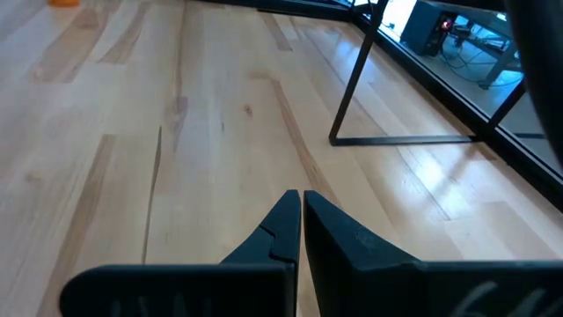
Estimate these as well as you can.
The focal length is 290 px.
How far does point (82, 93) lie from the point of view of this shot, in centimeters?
27.2

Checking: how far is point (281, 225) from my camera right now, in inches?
3.0

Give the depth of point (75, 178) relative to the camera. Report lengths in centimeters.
20.1

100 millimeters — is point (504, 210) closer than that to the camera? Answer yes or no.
no

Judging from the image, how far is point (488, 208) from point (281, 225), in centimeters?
25.8

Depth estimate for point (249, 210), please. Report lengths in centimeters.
20.7

